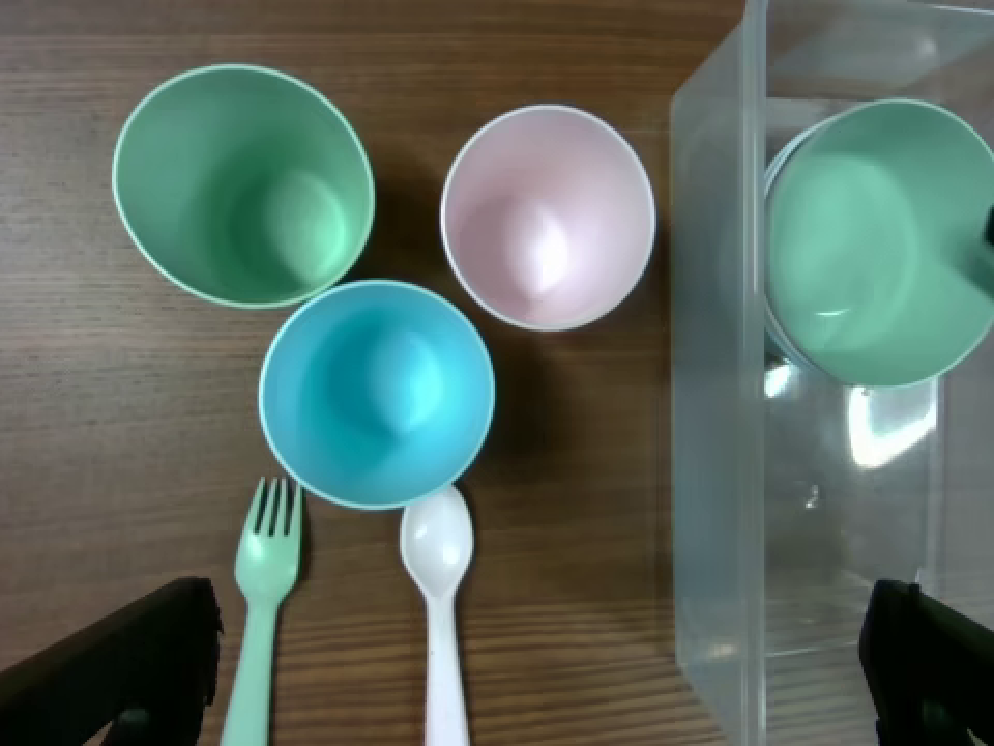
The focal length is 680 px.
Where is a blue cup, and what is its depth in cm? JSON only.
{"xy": [379, 384], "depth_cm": 30.0}
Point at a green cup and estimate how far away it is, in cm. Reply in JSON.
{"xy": [885, 287], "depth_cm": 33.2}
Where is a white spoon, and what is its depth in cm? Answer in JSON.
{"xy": [433, 527], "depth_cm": 30.7}
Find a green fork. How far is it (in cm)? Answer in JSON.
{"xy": [274, 527], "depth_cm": 29.4}
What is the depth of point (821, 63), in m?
0.302
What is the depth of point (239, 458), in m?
0.293
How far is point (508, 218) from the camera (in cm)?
30.9
